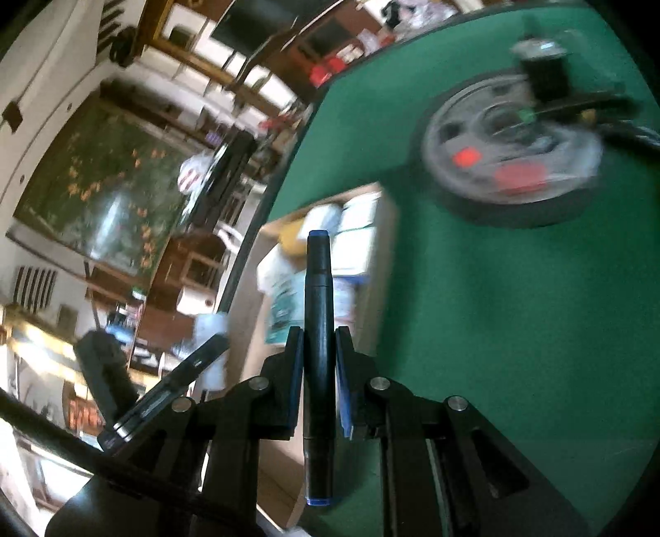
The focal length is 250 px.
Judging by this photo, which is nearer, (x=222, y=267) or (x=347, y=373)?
(x=347, y=373)

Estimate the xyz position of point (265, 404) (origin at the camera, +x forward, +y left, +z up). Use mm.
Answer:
(73, 16, -42)

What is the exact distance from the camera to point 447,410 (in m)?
0.063

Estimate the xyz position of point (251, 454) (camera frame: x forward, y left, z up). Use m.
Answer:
(0.051, 0.016, -0.045)

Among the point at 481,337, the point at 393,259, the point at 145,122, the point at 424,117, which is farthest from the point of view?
the point at 145,122

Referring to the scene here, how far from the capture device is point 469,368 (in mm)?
129

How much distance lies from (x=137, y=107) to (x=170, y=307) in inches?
100.11

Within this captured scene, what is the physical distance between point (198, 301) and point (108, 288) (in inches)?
41.29

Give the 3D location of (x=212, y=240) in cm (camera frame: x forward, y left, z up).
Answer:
(268.2, 116.0, 35.7)

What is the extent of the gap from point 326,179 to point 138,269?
107.74 inches

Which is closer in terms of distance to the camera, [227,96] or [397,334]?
[397,334]

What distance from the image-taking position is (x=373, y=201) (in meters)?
0.204

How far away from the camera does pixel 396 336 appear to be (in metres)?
0.179

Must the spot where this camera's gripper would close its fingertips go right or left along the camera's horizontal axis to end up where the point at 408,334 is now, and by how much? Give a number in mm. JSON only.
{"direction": "right", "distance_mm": 66}

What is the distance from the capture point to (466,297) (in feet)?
0.489

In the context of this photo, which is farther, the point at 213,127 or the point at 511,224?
the point at 213,127

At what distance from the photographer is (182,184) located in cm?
169.7

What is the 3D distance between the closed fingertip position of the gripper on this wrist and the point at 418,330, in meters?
0.081

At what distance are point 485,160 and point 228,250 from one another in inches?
111.02

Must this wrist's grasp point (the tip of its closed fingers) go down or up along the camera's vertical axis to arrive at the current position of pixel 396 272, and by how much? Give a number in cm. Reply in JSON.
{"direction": "up", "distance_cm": 3.6}

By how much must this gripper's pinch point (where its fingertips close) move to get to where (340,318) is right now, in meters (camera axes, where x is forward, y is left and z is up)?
(0.064, -0.018, 0.002)

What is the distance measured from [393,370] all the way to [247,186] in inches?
78.15

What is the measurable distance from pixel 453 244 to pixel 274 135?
184.7 cm

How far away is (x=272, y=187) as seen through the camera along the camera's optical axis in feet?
1.603

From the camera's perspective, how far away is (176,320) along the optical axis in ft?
7.821

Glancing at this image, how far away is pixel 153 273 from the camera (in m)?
2.384

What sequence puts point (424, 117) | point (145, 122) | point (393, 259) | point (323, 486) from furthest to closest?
point (145, 122)
point (424, 117)
point (393, 259)
point (323, 486)
